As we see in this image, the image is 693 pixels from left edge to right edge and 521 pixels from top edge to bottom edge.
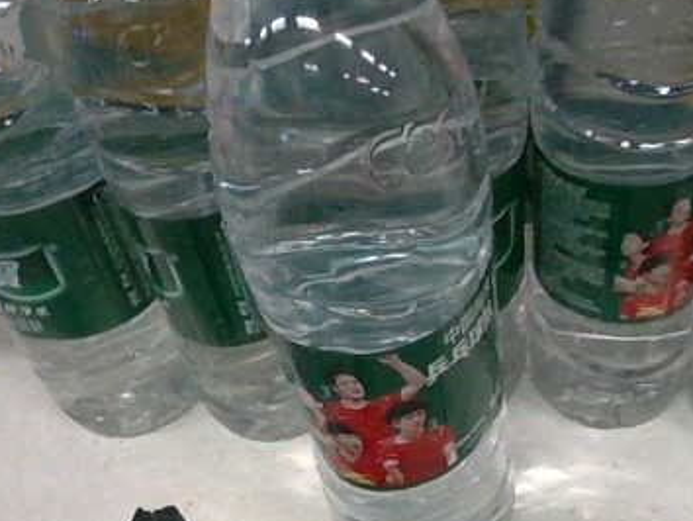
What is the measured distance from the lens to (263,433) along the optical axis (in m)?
0.308

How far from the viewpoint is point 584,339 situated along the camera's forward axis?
0.261 meters

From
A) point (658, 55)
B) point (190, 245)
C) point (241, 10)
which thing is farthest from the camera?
point (190, 245)

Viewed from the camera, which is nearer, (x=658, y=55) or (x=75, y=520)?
(x=658, y=55)

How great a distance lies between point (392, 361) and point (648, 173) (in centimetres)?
9.6

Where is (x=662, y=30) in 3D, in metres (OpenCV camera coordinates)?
(0.079, -0.057, 0.194)

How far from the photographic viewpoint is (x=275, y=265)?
0.168m

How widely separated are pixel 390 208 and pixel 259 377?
0.143 metres

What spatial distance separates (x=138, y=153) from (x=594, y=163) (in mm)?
127

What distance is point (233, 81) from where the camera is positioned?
6.14 inches

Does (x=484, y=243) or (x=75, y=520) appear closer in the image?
(x=484, y=243)

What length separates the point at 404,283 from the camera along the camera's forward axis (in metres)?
0.165

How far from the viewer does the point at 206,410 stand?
0.332m

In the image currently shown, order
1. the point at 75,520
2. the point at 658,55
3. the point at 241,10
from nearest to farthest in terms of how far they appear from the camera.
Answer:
the point at 241,10
the point at 658,55
the point at 75,520

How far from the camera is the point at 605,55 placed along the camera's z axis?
201 mm

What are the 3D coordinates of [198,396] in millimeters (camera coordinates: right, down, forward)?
(-61, 58, 334)

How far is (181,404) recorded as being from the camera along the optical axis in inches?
12.81

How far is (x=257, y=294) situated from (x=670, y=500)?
17.4cm

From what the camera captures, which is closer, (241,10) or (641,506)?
(241,10)

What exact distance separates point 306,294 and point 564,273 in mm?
111

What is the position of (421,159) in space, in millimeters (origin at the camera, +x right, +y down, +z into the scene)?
(15, -20, 157)

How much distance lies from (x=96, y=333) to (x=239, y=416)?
0.060 meters

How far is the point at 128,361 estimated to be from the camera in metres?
0.300
